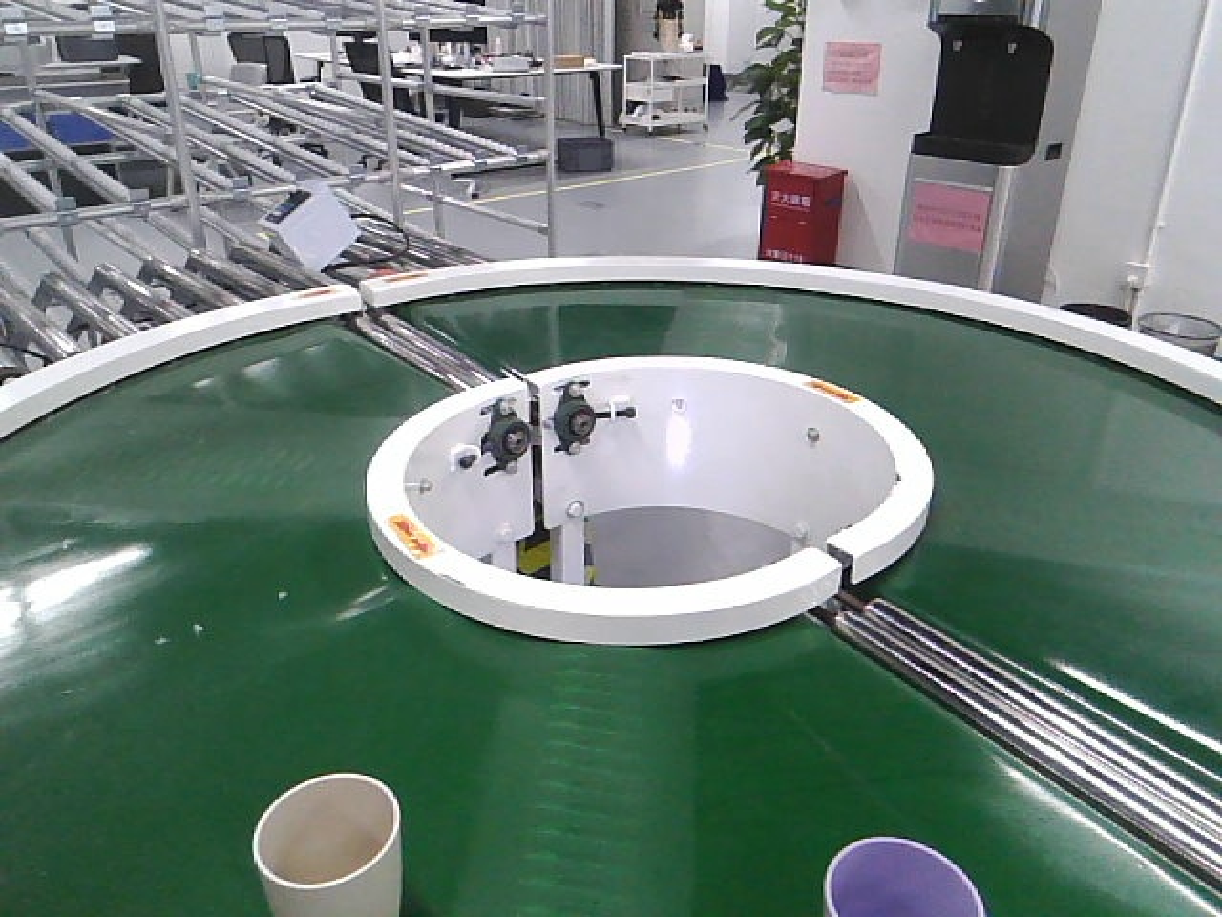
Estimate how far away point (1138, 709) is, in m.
0.757
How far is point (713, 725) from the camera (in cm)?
74.3
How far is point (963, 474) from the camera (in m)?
1.133
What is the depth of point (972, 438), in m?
1.210
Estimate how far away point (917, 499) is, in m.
0.985
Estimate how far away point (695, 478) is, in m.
1.390
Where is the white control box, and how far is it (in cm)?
(317, 226), 204.5 cm
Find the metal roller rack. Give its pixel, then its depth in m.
(191, 167), 2.343 m
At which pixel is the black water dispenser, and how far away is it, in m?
(984, 201), 3.249 m
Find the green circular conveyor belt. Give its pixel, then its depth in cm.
(203, 614), 88.3 cm
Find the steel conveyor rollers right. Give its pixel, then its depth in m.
(1047, 730), 0.752 m
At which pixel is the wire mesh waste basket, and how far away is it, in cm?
(1177, 323), 312.0 cm
